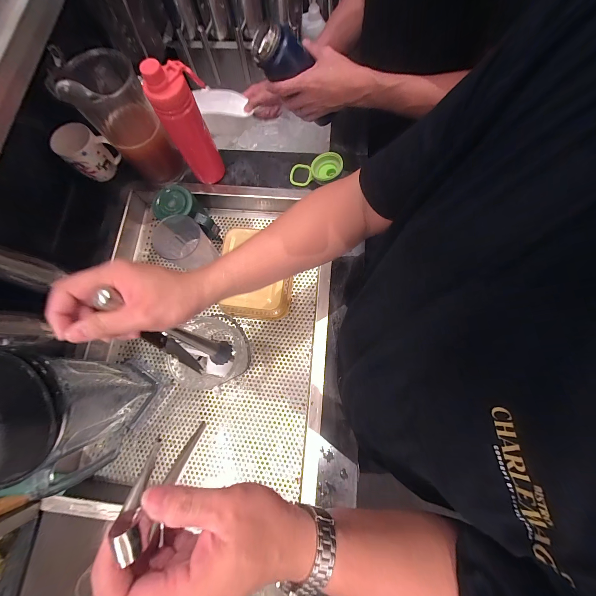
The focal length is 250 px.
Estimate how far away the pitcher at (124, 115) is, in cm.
49.9
